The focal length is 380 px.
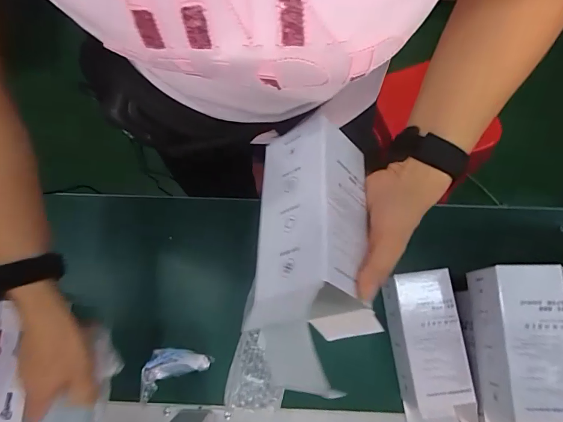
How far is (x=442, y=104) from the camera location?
33.7 cm

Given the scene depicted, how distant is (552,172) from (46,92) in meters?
1.929

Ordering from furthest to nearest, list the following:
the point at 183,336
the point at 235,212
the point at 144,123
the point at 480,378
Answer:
the point at 235,212
the point at 183,336
the point at 480,378
the point at 144,123

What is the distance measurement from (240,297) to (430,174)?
1.321 ft

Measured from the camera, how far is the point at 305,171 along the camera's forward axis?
325 mm

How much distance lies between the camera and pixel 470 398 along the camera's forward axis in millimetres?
448

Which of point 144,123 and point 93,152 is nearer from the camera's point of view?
point 144,123

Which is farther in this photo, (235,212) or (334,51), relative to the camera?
(235,212)

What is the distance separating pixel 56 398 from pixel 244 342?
0.203 m

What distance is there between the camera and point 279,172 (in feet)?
1.148

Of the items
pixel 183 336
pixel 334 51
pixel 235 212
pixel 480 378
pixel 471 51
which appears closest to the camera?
pixel 334 51

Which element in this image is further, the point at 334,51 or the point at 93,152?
the point at 93,152

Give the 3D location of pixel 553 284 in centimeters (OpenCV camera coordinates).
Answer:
(29.6, 8.1, 41.7)

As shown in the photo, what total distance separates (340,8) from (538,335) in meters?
0.394

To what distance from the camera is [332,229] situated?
0.285 m

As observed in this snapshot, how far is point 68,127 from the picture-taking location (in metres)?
0.645

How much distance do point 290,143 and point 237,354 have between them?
26.4 cm

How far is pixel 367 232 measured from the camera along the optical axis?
0.339 m

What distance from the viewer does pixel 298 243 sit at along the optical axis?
294mm

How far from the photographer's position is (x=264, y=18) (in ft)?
0.654

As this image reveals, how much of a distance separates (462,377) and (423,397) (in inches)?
2.12

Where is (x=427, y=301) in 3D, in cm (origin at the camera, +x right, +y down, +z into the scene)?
(18.6, 11.6, 48.1)

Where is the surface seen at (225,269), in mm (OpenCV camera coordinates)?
(-97, 102, 638)
